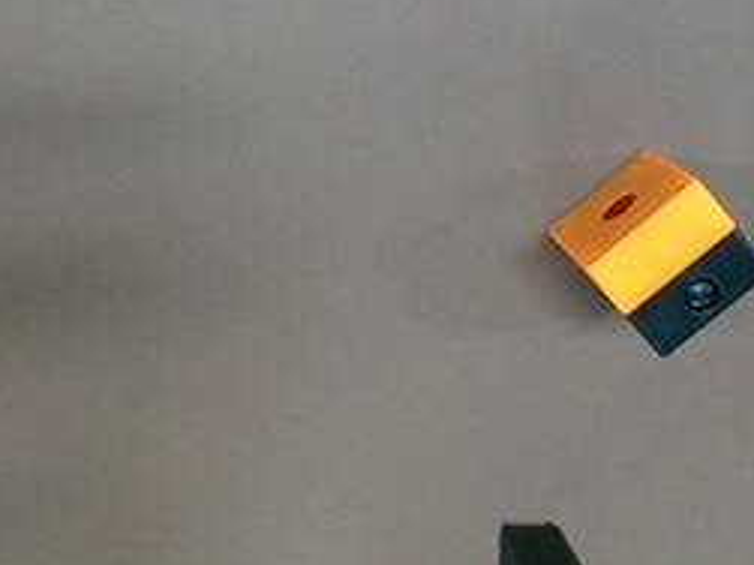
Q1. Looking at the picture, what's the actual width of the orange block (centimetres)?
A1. 7.1 centimeters

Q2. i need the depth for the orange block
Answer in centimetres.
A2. 57.7 centimeters

